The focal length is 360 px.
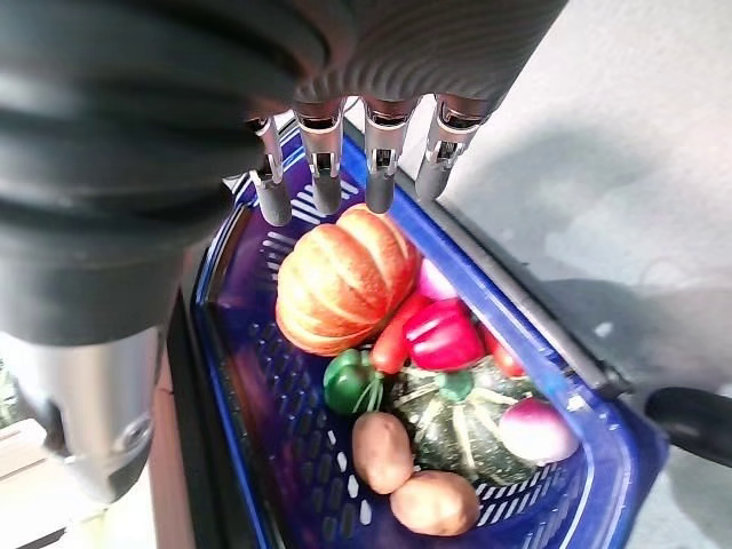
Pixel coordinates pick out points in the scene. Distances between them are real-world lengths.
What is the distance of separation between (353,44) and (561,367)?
0.790 feet

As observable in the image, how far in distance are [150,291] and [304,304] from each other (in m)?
0.378

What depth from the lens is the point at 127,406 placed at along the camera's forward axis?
73mm

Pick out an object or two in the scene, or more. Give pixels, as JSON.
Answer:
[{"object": "pumpkin", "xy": [344, 280]}]

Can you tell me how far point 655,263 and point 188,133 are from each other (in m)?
0.662

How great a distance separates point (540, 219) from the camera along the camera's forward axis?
609 millimetres

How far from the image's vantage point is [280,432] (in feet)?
1.415

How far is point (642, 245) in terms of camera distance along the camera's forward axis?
0.535 meters

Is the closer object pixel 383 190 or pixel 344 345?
pixel 383 190

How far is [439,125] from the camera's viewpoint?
129mm

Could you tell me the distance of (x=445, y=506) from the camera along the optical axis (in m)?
0.408

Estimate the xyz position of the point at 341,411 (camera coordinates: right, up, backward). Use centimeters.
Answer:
(-0.9, -15.8, -48.2)

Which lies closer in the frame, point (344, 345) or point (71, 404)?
point (71, 404)

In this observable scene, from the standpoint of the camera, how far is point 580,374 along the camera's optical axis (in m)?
0.233

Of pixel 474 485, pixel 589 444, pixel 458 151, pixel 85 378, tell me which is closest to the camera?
pixel 85 378

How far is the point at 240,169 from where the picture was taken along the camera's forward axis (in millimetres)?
66

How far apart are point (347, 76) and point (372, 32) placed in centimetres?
1.3

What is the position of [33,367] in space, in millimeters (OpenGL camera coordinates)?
(-52, -13, -60)
